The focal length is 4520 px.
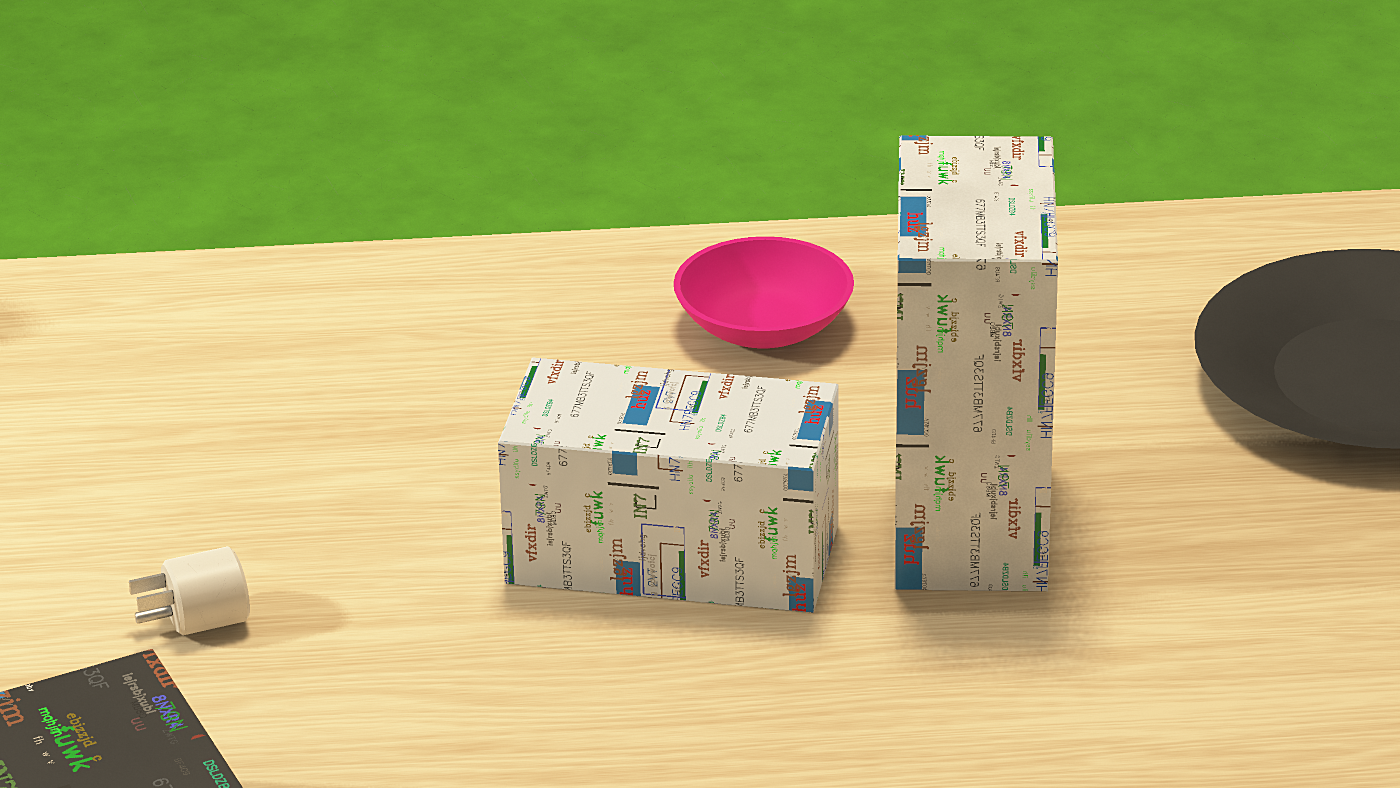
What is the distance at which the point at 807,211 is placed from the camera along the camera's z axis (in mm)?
3762

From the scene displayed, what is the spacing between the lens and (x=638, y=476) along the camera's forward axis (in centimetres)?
182.7

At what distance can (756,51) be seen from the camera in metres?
3.995

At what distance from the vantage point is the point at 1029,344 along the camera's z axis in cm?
179.3

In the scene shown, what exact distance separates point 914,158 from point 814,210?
1.923 m

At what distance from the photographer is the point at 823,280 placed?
6.701 feet

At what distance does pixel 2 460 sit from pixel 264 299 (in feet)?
0.542

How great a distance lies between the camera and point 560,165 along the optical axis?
3.832 m

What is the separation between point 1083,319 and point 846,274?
109 mm

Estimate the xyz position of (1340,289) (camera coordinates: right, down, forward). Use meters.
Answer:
(0.288, -0.047, 2.032)

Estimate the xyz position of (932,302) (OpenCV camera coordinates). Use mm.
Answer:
(92, -36, 1785)

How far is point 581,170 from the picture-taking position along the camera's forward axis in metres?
3.825

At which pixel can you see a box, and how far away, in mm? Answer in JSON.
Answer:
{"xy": [670, 484], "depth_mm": 1827}

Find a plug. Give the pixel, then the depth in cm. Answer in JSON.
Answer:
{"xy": [195, 592], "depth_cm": 182.7}

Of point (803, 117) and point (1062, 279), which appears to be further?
point (803, 117)

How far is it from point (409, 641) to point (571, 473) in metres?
0.095

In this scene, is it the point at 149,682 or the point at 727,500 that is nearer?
the point at 149,682

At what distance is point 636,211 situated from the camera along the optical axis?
148.27 inches

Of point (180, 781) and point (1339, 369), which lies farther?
point (1339, 369)
